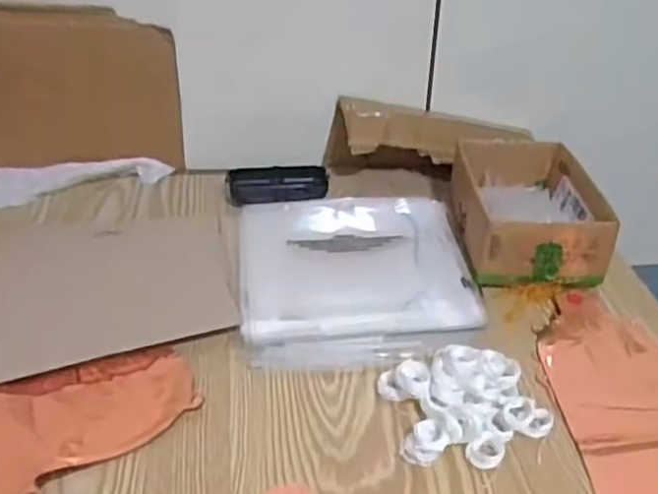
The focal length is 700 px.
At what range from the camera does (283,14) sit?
2.634ft

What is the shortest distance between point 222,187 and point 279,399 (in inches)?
13.25

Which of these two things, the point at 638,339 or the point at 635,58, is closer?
the point at 638,339

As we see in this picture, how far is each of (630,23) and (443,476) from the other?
78.9 centimetres

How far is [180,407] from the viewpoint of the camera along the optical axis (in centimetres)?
52.4

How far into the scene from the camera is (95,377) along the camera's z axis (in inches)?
22.03

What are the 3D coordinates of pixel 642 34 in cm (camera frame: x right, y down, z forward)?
(45.2, -30.6, 98.7)

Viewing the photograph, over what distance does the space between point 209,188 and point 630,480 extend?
1.750 feet

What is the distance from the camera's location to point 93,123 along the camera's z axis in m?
0.779

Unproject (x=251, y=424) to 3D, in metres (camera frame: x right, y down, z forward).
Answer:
(-0.057, 0.130, 0.520)

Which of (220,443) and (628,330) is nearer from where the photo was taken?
(220,443)

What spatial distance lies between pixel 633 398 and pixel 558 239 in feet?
0.535

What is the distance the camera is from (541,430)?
505mm

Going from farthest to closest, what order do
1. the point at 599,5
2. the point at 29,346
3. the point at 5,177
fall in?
the point at 599,5 → the point at 5,177 → the point at 29,346

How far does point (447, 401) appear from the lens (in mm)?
520

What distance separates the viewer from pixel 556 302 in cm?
65.0

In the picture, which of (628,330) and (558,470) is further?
(628,330)

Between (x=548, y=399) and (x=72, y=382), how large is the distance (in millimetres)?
372

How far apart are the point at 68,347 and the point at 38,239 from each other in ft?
0.567

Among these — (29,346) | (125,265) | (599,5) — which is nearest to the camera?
(29,346)

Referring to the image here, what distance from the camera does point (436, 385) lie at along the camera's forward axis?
1.734 feet

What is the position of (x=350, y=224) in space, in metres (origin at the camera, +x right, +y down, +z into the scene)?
(0.023, -0.023, 0.728)

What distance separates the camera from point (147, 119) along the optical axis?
80.2 centimetres
